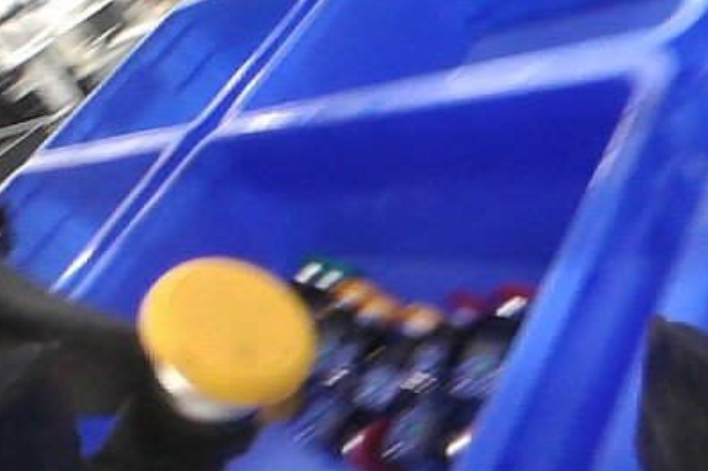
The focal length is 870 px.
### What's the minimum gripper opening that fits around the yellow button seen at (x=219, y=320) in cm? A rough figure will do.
approximately 4cm

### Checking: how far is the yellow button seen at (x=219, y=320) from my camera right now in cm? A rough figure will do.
approximately 19cm

